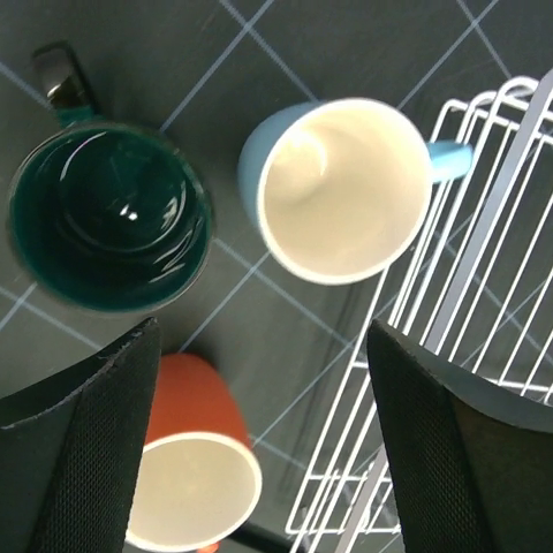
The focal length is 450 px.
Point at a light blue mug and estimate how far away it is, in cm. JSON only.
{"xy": [336, 175], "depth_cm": 28.1}
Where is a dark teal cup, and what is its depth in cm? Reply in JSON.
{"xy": [108, 210], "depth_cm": 27.1}
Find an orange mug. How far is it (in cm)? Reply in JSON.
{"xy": [198, 484], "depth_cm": 28.1}
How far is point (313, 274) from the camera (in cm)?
20.9
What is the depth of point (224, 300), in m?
0.318
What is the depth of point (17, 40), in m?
0.235
